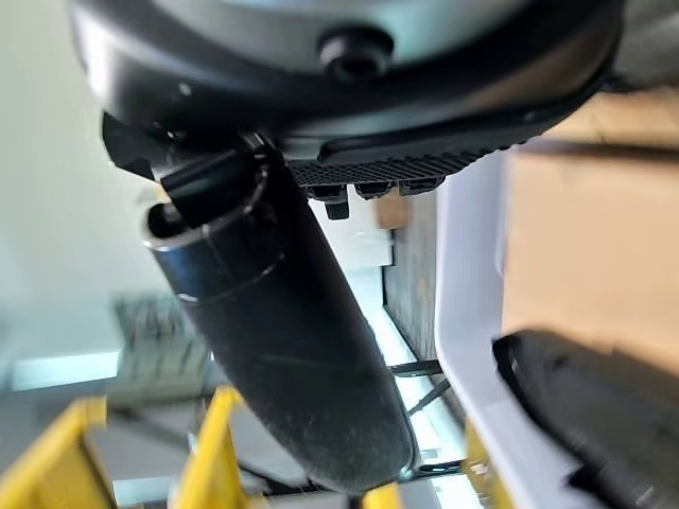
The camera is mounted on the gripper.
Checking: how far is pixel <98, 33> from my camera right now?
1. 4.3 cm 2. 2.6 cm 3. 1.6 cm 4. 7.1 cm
1
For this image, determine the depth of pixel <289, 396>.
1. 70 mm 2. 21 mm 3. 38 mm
1
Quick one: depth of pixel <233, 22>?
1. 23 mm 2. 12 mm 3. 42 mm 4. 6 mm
3
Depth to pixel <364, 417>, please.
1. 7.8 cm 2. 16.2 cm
1
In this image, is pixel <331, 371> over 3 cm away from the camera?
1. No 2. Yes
2
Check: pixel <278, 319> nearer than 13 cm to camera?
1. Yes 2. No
1
